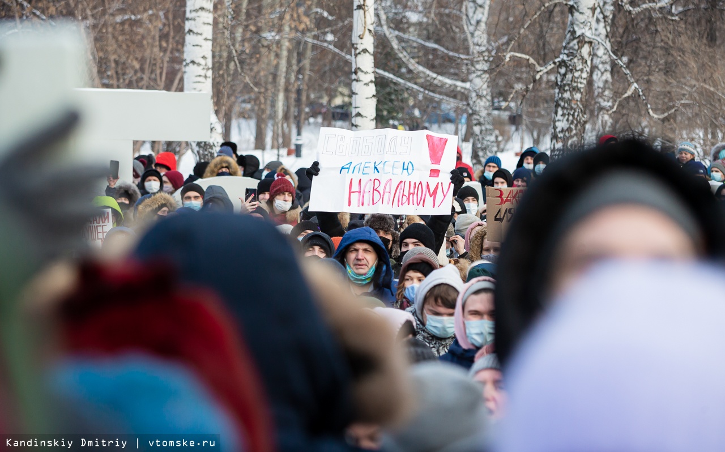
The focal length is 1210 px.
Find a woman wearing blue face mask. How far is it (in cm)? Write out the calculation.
Position in the image: (473, 323)
Endpoints: (463, 366), (483, 276)
Apparent span = √((483 - 463)² + (366 - 276)²) = 92 px
Real span ≈ 36.6 cm
Distance from the camera = focal length · real span / apparent span = 1210 · 36.6 / 92 = 481.4 cm
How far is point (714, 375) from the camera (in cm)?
299.3
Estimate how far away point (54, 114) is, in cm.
310.3
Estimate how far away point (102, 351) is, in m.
3.117
